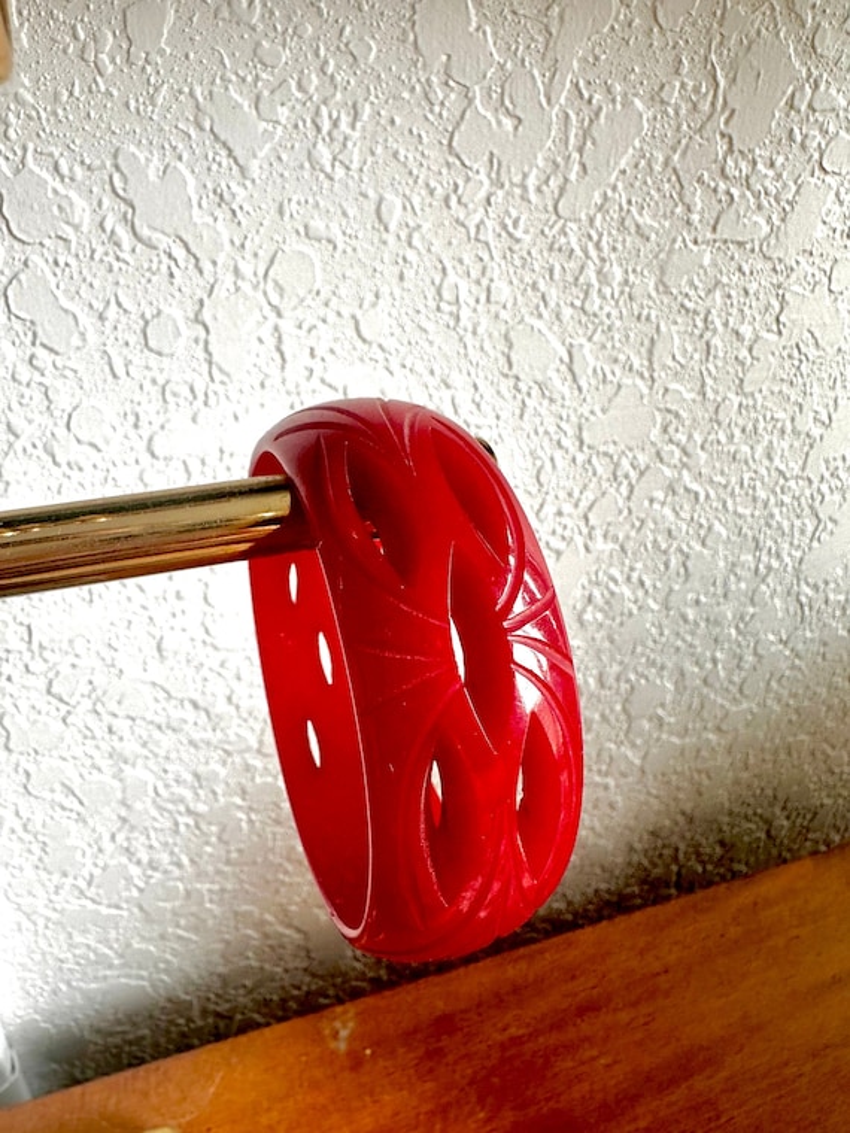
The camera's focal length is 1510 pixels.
What's the straight distance from the red bangle bracelet at (416,682) over to point (530,711)? About 1.7 cm.
Could you check if the red bangle bracelet at (416,682) is closer to the camera than 8.3 cm? Yes or no? No.
camera to point (543,831) distance pls About 21.3 cm.
Estimate depth: point (358,567). About 20.6 cm.
How far is point (537,690) from me, looking through this camera? About 20.8 cm.
Depth reading at point (530,711)? About 20.7 cm.
What's the distance between point (537,690) and point (358,567)? About 3.0 cm.
